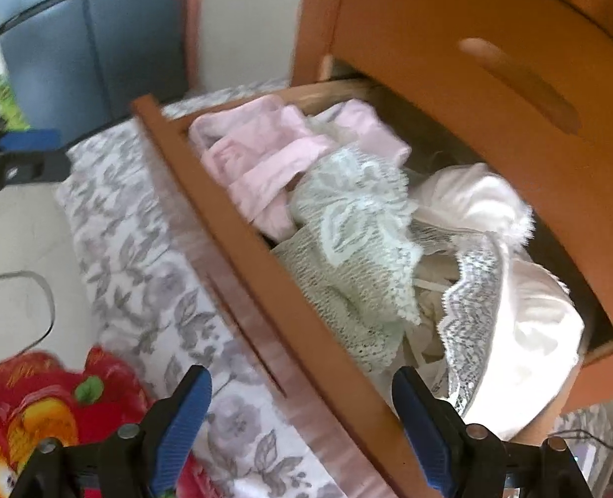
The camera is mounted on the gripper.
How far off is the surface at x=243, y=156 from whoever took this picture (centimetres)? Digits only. 20.7
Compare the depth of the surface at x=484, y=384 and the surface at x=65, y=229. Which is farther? surface at x=65, y=229
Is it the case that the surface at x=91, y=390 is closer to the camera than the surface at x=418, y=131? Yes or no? Yes.
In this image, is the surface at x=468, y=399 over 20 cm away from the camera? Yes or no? No.
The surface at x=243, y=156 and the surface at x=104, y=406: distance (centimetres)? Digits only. 21.5
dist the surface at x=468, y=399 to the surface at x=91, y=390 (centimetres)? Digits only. 25.6
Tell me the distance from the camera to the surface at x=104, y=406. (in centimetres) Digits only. 17.0
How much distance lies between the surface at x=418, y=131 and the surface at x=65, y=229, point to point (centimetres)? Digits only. 123.2
